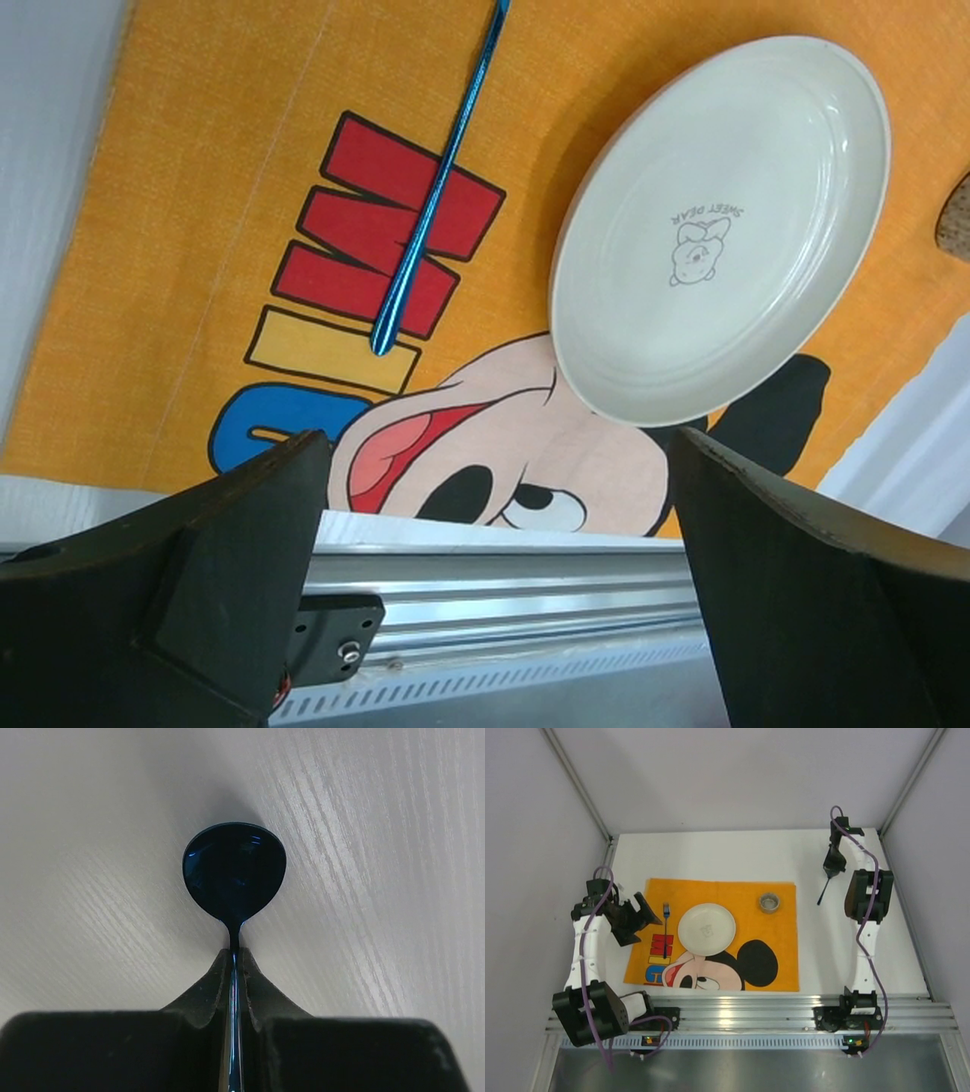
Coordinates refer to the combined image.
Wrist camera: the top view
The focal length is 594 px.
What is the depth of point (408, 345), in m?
0.269
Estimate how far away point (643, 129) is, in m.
0.243
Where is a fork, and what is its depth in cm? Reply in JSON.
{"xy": [432, 198], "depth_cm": 23.5}
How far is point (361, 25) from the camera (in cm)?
19.3
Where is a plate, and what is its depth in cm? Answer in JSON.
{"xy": [720, 227], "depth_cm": 30.3}
